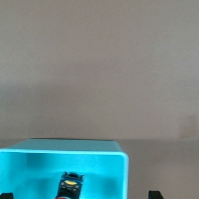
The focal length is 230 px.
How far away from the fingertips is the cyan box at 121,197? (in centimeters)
10.7 cm.
